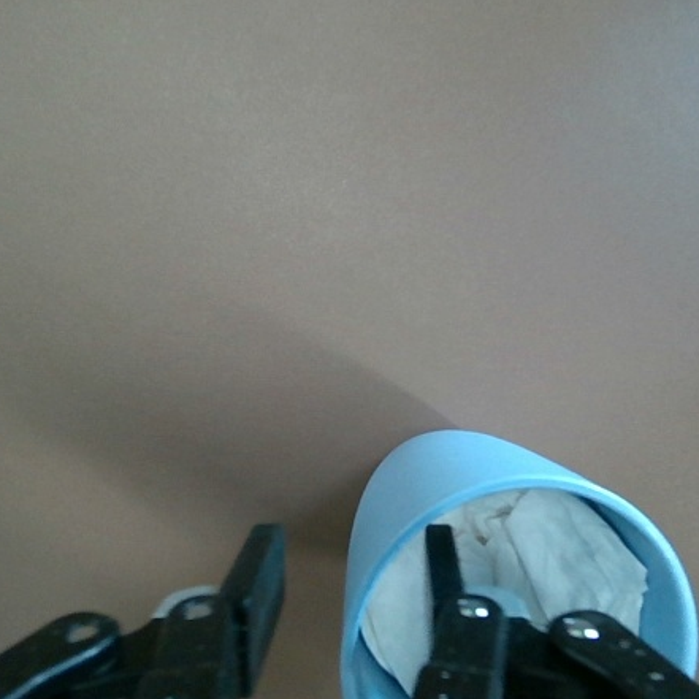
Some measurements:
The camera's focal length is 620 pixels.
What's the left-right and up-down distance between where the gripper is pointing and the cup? 2.3 cm to the right / 2.3 cm up.
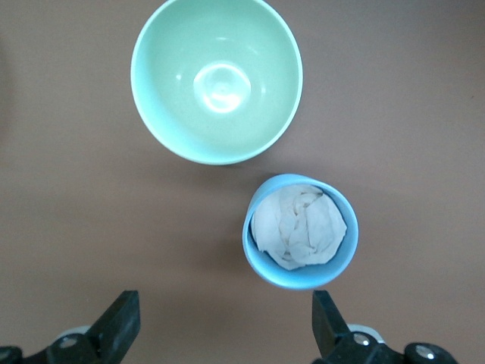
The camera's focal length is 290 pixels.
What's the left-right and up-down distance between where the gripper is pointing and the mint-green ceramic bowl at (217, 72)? 1.5 cm to the left / 15.5 cm up.
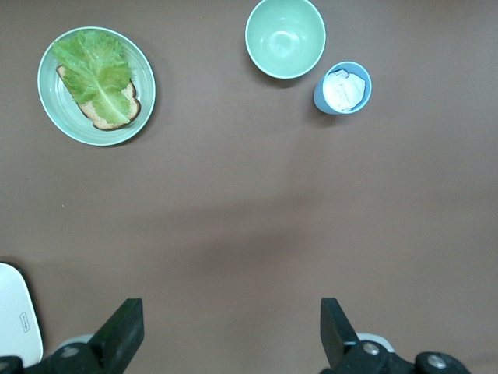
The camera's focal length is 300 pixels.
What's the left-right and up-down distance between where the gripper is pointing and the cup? 17.4 cm to the right / 22.9 cm up.
